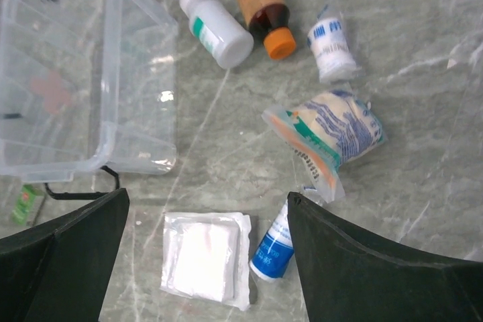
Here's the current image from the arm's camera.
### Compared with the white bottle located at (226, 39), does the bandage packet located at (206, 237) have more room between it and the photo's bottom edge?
No.

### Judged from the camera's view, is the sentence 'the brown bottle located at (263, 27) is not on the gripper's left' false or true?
True.

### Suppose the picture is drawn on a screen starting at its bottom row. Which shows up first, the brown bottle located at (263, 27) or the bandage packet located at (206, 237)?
The bandage packet.

